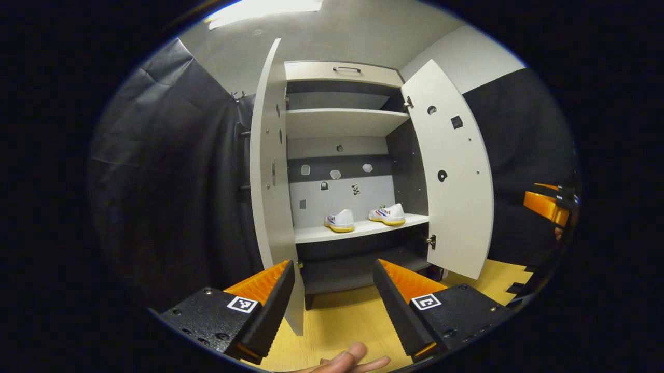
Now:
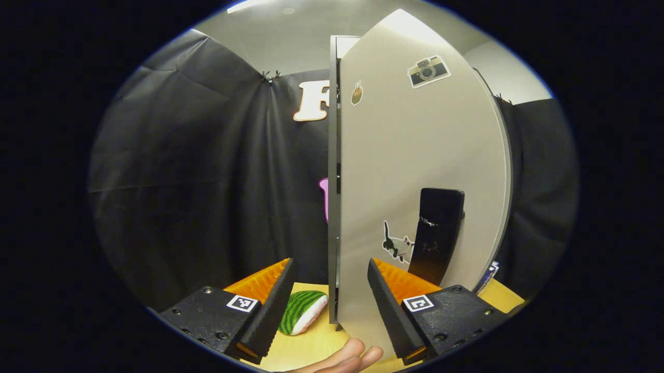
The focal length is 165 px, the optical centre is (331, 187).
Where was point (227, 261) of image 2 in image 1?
[204, 252]
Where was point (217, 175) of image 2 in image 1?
[196, 173]
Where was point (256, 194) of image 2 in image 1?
[227, 194]
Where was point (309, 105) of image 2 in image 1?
hidden
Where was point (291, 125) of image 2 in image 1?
hidden
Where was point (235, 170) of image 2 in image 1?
[210, 172]
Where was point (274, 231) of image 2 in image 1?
[244, 228]
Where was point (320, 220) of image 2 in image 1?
hidden
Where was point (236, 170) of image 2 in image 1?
[211, 172]
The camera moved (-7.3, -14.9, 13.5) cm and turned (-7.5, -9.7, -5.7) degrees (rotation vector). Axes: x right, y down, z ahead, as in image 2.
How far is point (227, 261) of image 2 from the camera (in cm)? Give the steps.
Same point in image 1: (204, 252)
Lens distortion: too large to triangulate
Depth by eye: about 46.7 cm
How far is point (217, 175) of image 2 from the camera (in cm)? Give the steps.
Same point in image 1: (196, 173)
Lens distortion: too large to triangulate
Depth by eye: about 47.2 cm
